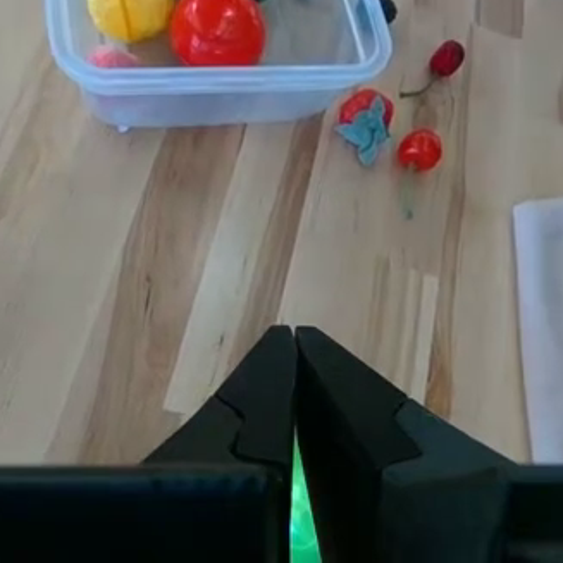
Q: Move the jaws to point at the red ball at (x=219, y=30): how far each way (cm)? Roughly is fine.
A: Jog 3 cm to the left and 7 cm up.
Q: Along the line the hand is pointing, how far ahead of the fingertips does the red ball at (x=219, y=30) lie (cm)? Roughly is fine.
A: I'd say 23 cm.
